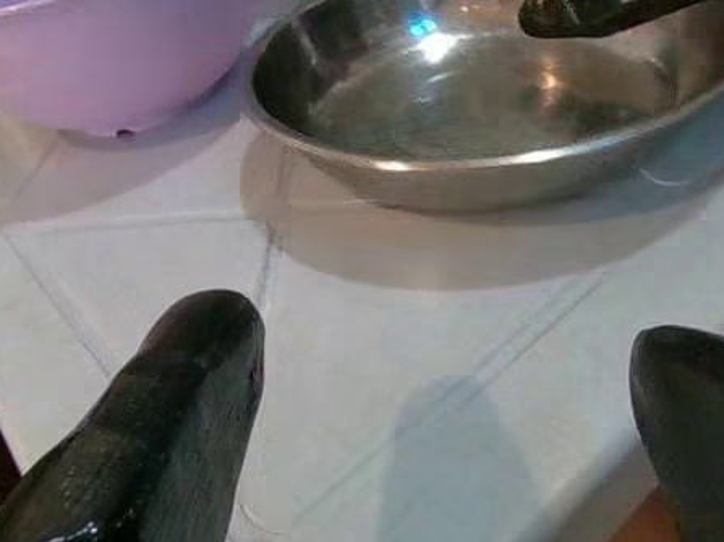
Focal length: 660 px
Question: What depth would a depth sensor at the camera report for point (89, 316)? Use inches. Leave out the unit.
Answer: 7.7

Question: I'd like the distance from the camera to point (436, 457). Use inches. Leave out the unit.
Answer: 5.2

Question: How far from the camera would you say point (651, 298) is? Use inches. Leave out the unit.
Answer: 6.0

